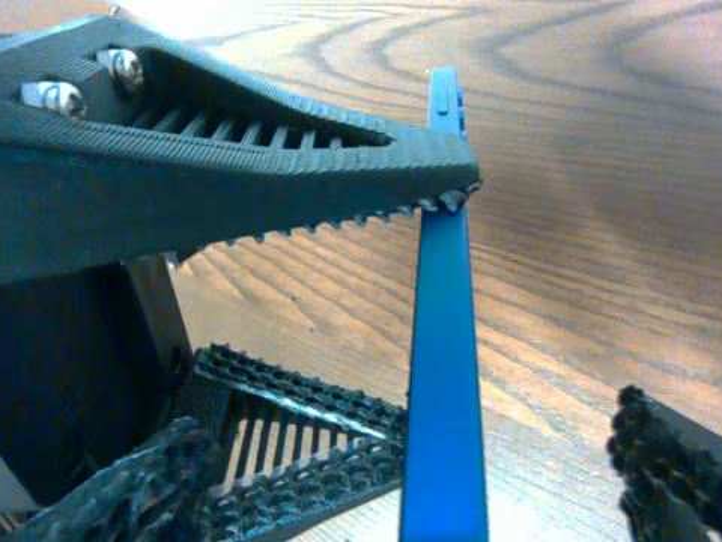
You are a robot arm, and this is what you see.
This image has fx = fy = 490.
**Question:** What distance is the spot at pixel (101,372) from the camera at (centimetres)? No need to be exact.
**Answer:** 11 centimetres

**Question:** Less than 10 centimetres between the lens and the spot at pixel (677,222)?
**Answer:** no

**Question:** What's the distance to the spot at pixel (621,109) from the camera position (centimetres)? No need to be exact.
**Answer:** 29 centimetres

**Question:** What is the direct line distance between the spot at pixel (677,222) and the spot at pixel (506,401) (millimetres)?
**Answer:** 135 millimetres

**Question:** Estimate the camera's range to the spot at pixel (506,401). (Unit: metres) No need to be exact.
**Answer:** 0.27 metres

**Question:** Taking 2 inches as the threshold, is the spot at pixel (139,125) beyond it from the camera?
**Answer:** yes

